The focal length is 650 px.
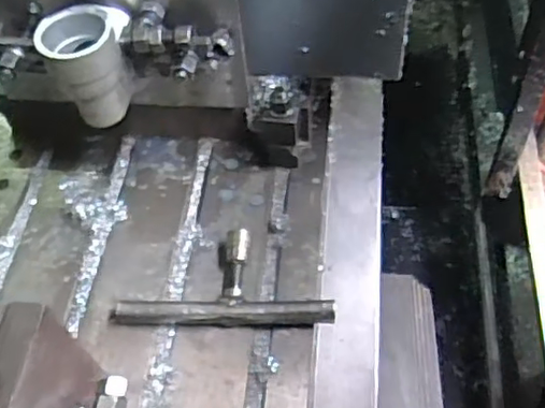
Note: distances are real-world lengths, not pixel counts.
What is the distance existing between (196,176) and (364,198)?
0.754ft

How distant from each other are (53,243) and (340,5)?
1.435 ft

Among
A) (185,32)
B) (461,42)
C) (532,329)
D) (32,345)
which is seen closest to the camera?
(32,345)

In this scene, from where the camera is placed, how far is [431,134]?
4.344 feet

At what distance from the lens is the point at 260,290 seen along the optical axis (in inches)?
30.11

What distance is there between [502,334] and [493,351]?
0.030 m

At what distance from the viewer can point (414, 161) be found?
1.312 m

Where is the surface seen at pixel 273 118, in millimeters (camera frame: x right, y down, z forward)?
(1, -103, 787)

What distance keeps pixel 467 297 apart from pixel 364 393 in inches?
19.38

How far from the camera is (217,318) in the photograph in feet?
2.341

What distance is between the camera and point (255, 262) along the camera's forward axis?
0.773 meters

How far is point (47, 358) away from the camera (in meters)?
0.529

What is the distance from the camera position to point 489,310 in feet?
3.408

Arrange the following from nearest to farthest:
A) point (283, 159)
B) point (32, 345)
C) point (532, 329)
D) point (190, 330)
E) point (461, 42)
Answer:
1. point (32, 345)
2. point (190, 330)
3. point (283, 159)
4. point (532, 329)
5. point (461, 42)

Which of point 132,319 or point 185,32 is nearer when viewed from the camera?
point 185,32

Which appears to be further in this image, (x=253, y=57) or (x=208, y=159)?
(x=208, y=159)

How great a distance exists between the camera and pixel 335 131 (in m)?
0.953

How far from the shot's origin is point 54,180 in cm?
84.3

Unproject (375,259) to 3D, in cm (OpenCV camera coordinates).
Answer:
(13.3, 7.2, 84.0)

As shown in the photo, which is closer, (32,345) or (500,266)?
(32,345)

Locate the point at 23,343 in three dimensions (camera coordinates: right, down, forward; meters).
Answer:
(-0.192, 0.107, 0.511)

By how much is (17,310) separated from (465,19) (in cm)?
105.0

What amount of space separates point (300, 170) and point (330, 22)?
202 millimetres
